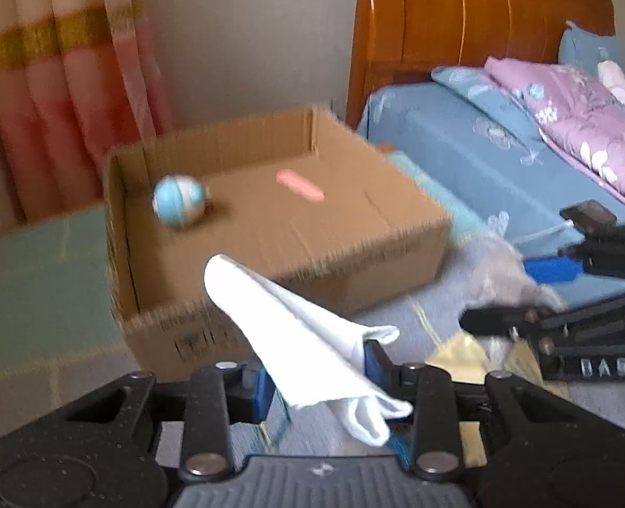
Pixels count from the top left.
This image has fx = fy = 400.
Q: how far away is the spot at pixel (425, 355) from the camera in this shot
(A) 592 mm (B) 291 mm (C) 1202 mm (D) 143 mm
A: (B) 291 mm
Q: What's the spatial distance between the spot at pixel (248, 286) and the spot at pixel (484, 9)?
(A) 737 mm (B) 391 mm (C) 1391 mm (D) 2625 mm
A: (C) 1391 mm
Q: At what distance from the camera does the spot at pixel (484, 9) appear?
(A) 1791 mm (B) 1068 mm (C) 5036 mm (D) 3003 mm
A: (B) 1068 mm
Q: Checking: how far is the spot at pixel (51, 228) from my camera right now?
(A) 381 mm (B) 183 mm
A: (A) 381 mm
